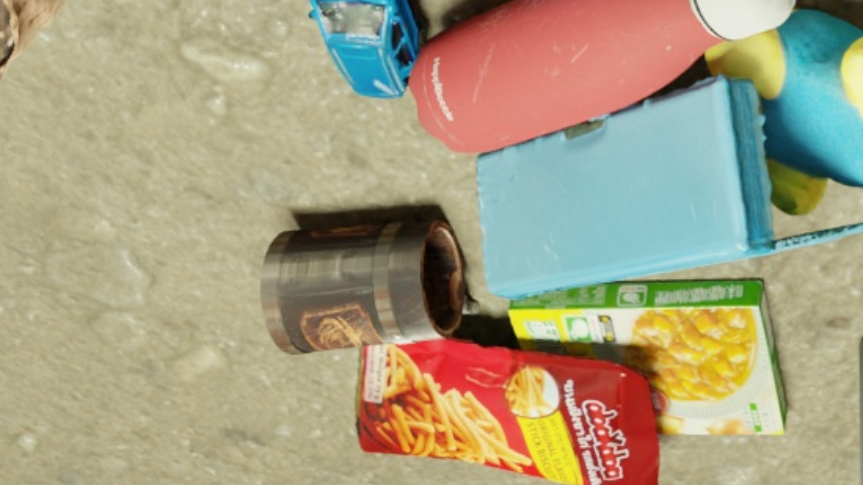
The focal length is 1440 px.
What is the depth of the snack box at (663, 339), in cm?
96.9
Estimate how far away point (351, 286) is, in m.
0.899
